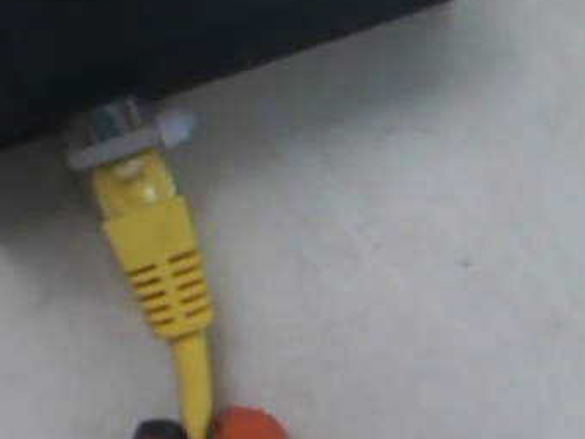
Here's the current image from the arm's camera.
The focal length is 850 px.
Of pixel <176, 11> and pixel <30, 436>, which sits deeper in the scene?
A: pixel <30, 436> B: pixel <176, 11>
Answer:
A
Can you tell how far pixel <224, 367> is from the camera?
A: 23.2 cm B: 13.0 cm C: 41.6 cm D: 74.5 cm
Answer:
B
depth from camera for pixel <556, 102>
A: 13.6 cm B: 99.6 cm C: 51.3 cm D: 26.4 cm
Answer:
A
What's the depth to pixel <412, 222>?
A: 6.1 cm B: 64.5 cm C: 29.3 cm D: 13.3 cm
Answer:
D
